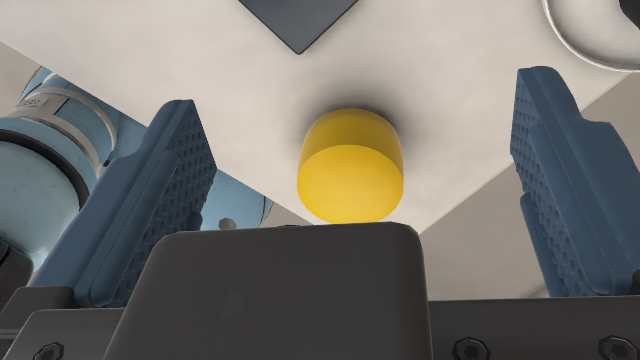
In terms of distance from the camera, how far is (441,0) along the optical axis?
0.583m

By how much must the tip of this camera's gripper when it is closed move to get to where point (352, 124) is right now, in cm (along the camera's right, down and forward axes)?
(3.1, -5.2, 47.9)

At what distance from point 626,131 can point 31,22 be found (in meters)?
1.543

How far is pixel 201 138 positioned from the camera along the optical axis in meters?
0.159

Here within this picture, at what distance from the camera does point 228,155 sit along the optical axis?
752mm

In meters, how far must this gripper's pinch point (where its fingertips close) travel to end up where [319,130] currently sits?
0.497

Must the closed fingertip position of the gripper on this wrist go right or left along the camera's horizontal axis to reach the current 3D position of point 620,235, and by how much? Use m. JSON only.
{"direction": "right", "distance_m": 0.043}

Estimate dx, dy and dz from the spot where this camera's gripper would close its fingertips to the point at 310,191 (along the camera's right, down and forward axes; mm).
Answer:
(-22, 32, 484)

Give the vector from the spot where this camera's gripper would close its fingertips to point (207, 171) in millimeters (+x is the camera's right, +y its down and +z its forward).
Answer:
(-46, 15, 5)

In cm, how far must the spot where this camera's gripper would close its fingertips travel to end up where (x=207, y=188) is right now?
5.1

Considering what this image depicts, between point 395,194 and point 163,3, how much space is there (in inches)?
14.44

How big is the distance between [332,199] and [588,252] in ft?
1.828

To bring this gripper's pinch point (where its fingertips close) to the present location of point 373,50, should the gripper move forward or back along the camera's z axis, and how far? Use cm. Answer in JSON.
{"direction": "forward", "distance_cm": 47.2}

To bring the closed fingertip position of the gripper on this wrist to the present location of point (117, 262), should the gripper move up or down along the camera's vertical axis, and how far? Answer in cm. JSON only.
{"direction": "down", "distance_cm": 3.5}

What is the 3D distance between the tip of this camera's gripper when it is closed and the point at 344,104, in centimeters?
53.1

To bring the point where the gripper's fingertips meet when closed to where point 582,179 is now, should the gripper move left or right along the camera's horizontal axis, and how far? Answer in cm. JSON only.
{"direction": "right", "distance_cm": 4.3}

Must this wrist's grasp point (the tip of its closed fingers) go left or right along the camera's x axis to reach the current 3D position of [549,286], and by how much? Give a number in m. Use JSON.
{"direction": "right", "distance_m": 0.041}

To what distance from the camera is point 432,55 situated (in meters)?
0.626

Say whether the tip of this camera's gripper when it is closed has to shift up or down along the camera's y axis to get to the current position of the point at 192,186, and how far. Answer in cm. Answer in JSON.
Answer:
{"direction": "down", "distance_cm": 1.9}

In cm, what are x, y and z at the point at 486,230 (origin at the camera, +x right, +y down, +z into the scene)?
(59.3, 18.0, 181.0)
